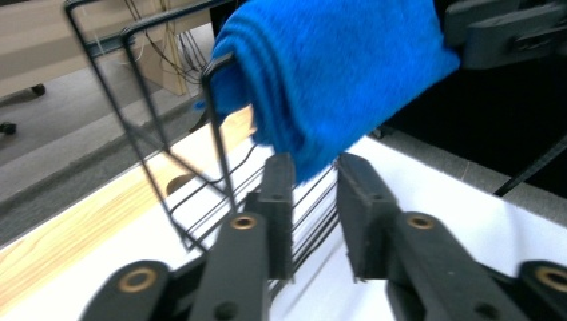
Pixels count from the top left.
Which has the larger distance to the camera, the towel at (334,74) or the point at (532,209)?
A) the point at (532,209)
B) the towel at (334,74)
A

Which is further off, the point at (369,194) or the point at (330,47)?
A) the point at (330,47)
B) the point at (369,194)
A

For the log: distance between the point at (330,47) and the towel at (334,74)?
0.011 metres

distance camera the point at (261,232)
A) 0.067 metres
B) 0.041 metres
A

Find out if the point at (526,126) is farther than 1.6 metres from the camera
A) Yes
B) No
B

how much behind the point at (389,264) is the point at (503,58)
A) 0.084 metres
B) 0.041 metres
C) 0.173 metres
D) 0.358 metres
A

